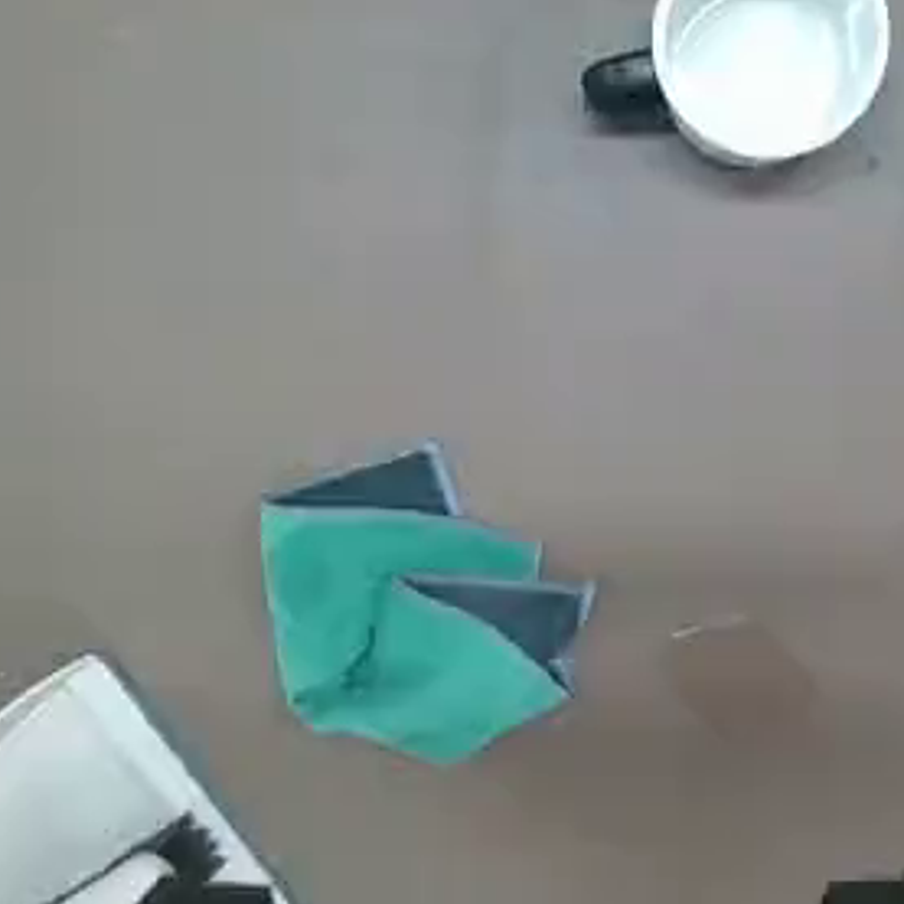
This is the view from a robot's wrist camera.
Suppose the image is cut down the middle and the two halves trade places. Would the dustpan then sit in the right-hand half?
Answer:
Yes
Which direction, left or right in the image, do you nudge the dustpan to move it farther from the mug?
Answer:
Left
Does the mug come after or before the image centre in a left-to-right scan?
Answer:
After
